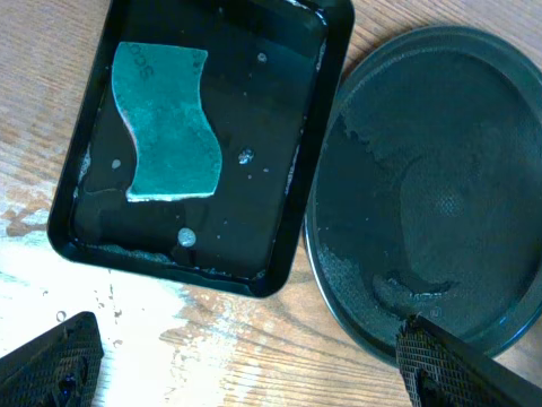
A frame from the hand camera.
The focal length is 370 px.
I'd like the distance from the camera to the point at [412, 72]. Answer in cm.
38 cm
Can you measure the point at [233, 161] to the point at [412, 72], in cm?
21 cm
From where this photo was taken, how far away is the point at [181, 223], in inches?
12 in
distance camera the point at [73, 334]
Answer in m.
0.08 m
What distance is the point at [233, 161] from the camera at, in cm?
32 cm
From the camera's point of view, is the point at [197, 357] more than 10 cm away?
yes
